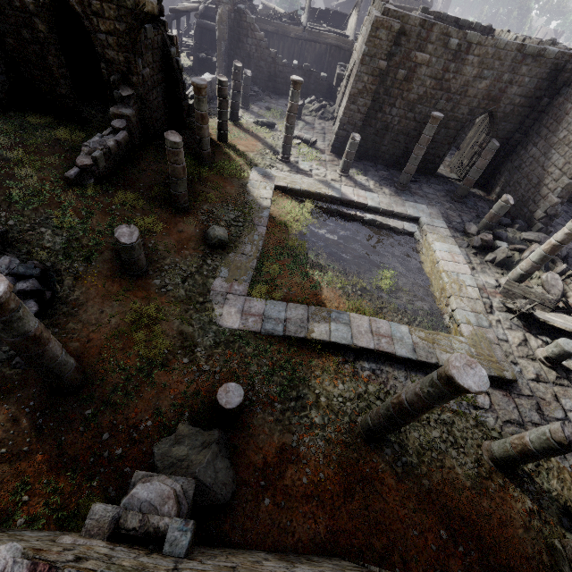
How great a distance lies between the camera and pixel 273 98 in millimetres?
23375

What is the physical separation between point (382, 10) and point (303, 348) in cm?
1605

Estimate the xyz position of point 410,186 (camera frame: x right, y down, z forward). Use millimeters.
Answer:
(7486, -5983, 17172)

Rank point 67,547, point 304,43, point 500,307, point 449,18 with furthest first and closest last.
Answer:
point 304,43
point 449,18
point 500,307
point 67,547

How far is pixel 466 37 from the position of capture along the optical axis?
1380 centimetres

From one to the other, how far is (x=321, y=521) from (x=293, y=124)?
15672 millimetres

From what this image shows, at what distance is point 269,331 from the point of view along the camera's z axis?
8.40 m

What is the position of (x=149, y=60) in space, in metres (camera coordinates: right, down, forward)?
(-5.52, -9.14, 11.58)

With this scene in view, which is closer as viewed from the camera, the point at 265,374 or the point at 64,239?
the point at 265,374

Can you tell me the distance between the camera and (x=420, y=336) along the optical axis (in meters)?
9.19

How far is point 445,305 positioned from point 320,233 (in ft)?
19.3

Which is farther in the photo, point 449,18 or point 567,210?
point 449,18

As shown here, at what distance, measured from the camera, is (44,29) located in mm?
9914

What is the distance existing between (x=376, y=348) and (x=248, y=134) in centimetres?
1504

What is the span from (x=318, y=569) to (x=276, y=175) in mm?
13978

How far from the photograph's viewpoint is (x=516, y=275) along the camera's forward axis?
38.4 ft

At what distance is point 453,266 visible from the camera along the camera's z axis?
1193 centimetres

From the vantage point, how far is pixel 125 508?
13.1 ft

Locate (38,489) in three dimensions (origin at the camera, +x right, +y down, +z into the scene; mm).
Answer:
(-4351, 3580, 5035)

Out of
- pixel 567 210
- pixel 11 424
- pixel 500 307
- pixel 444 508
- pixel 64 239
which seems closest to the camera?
pixel 11 424

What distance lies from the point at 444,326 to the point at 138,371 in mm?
10038

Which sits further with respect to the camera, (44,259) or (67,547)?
(44,259)

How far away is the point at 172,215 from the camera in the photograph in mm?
10320
